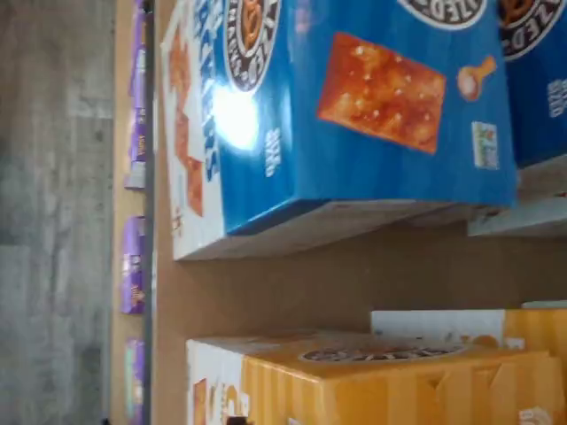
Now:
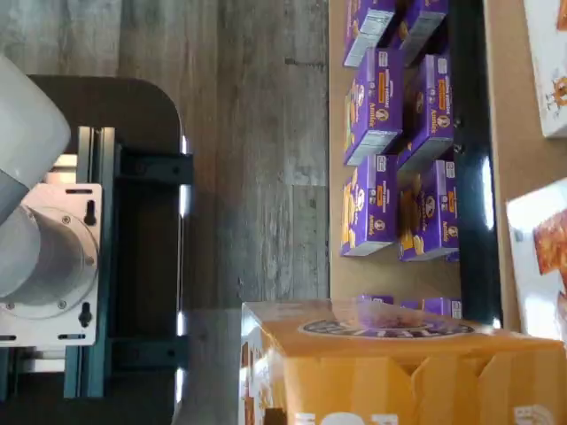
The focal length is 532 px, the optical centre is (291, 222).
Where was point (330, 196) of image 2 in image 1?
[115, 127]
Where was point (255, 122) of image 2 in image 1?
[34, 45]
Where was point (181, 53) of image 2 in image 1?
out of view
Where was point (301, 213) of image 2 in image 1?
[86, 146]
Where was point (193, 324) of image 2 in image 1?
out of view
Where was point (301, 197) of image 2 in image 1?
[86, 129]
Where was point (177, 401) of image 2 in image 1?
out of view
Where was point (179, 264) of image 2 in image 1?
out of view
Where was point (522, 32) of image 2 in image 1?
out of view
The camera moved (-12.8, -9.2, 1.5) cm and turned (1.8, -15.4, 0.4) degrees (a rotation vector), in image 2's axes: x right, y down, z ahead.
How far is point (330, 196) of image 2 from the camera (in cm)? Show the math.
In image 1: (115, 127)
Lens distortion: small
Without the rotation = (115, 127) rotated by (-1.8, 15.4, -0.4) degrees = (264, 149)
Parallax in x = 264 - 330 = -66 px
Pixels from centre = 264 - 291 = -27 px
Depth = (focal length * move right - pixels from centre * move ahead) / parallax = (532 * (-12.8) - (-27) * 1.5) / (-66) = (-6809.6 - (-40.5)) / (-66) = -6769.1 / (-66) = 102.6 cm
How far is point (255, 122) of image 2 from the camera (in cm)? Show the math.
In image 1: (34, 45)
Lens distortion: small
Without the rotation = (34, 45) rotated by (-1.8, 15.4, -0.4) degrees = (194, 79)
Parallax in x = 194 - 255 = -61 px
Pixels from centre = 194 - 291 = -97 px
Depth = (focal length * move right - pixels from centre * move ahead) / parallax = (532 * (-12.8) - (-97) * 1.5) / (-61) = (-6809.6 - (-145.5)) / (-61) = -6664.1 / (-61) = 109.2 cm
